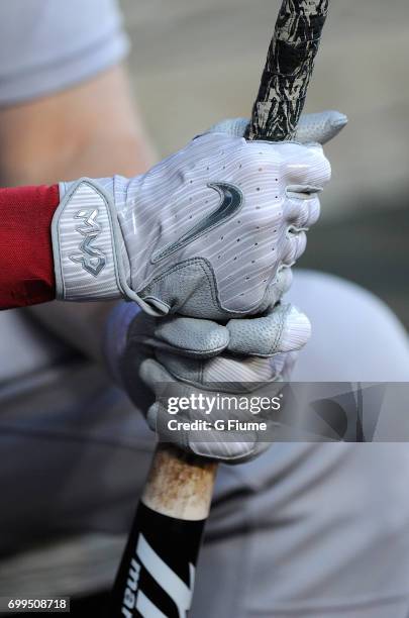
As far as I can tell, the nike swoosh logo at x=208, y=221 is eighty centimetres from the camera.
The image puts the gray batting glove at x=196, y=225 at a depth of eighty-one centimetres.
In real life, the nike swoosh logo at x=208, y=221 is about six centimetres long.
